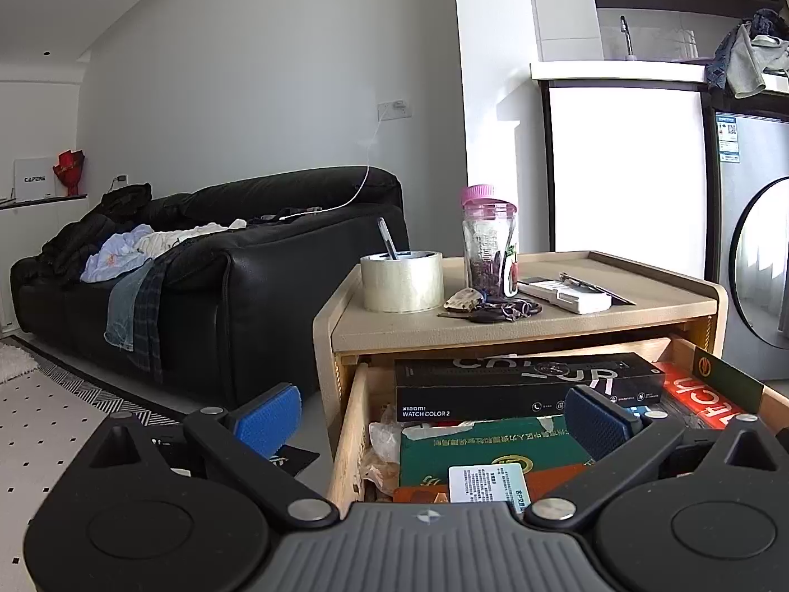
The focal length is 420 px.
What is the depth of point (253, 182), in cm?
191.1
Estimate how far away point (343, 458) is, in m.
0.28
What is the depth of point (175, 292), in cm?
99.8
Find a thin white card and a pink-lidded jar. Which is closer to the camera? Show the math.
Thin white card: pixel (480, 483), depth ≈ 27.7 cm
Pink-lidded jar: pixel (489, 217), depth ≈ 44.8 cm
Comparison: 27.7 < 44.8
Closer to the camera: thin white card
